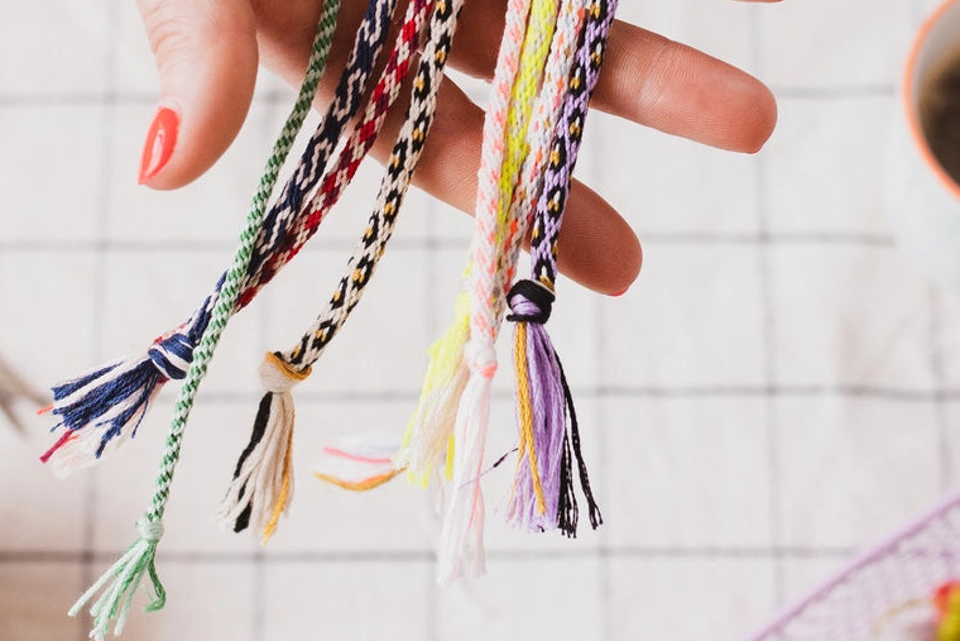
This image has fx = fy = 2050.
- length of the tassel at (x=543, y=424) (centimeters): 4.6
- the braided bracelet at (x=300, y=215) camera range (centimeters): 36.9
